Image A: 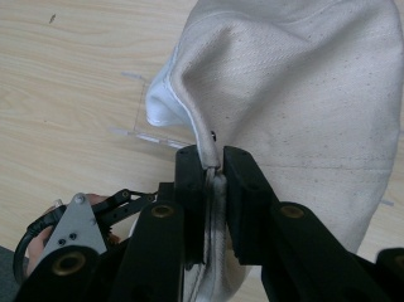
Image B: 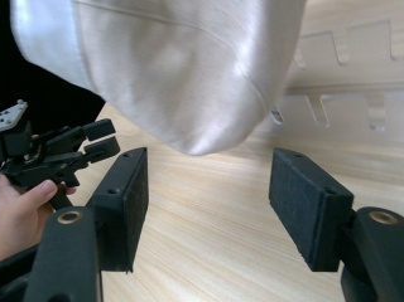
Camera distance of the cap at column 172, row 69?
It's roughly 14 centimeters from the lens.
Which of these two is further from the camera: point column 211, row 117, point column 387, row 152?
My answer is point column 387, row 152.
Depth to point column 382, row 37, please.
It's 22 centimeters away.
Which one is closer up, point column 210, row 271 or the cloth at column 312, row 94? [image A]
That's point column 210, row 271.
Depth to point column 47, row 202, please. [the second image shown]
Depth: 34 centimeters.
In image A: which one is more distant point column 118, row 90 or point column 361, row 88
Point column 118, row 90 is farther.
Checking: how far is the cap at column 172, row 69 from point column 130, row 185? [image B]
About 8 centimeters.
